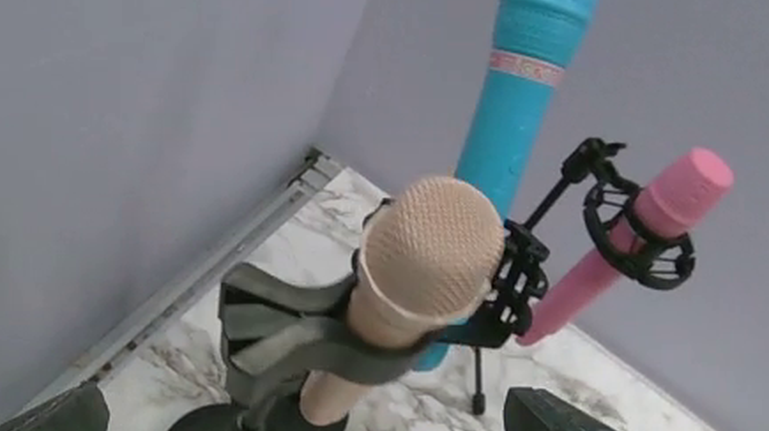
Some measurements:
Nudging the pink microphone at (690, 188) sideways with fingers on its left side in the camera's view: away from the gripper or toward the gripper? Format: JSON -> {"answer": "away from the gripper"}
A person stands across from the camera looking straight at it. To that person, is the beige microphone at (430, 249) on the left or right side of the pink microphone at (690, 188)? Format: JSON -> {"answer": "right"}
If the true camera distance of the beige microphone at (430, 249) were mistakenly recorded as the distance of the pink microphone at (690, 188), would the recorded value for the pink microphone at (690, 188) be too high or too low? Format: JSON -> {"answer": "too low"}
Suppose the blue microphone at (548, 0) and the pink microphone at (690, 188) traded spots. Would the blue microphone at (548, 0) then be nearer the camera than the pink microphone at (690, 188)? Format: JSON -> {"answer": "no"}
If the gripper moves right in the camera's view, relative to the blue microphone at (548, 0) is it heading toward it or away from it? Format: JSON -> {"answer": "toward it"}
